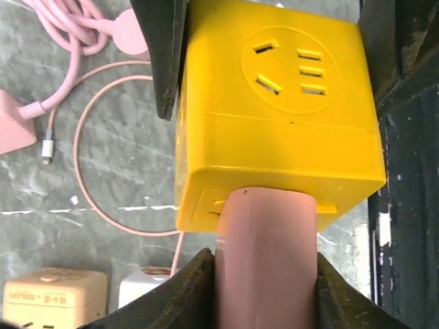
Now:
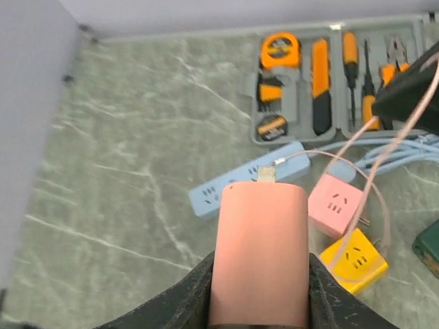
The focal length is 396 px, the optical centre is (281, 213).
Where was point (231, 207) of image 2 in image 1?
moved
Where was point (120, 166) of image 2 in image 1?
out of view
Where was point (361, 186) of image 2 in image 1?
out of view
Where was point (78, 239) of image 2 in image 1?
out of view
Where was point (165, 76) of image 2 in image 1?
out of view
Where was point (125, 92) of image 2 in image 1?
out of view
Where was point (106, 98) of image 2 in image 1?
out of view
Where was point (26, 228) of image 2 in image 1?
out of view
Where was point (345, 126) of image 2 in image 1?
out of view
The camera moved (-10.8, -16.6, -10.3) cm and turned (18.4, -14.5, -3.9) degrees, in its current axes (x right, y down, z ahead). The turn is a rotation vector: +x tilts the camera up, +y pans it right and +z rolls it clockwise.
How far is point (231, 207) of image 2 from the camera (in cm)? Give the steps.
Same point in image 1: it moved, so can't triangulate
Depth ≈ 11.7 cm
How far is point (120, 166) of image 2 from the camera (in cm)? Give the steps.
Same point in image 1: out of view, so can't triangulate
Depth ≈ 62.3 cm
